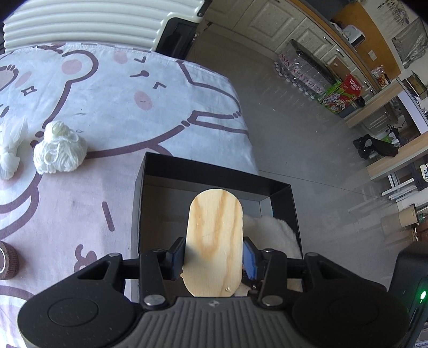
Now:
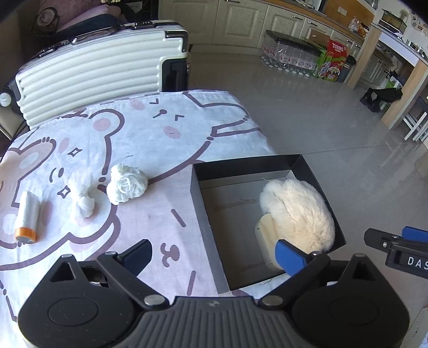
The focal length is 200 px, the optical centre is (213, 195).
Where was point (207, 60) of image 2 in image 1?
[219, 43]
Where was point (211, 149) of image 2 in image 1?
[181, 137]
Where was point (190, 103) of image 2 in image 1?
[180, 75]
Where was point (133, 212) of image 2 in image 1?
[57, 191]
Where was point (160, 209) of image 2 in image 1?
[90, 197]
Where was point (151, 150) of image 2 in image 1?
[109, 114]
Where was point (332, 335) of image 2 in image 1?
on the gripper
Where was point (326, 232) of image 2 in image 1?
hidden
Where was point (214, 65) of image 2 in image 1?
[224, 51]
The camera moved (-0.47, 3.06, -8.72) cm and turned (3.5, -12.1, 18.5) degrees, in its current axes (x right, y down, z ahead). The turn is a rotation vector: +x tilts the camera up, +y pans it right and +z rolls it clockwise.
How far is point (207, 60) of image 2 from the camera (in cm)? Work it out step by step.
Match in image 1: (219, 43)
Lens distortion: too large to triangulate
Depth: about 104.4 cm
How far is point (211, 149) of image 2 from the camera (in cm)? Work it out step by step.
Match in image 1: (181, 137)
Lens distortion: small
Without the rotation = (181, 137) rotated by (-3.5, 12.1, -18.5) degrees = (209, 157)
Parallax in y = 157 - 149 = 8 px, too small to triangulate
Depth: about 39.3 cm
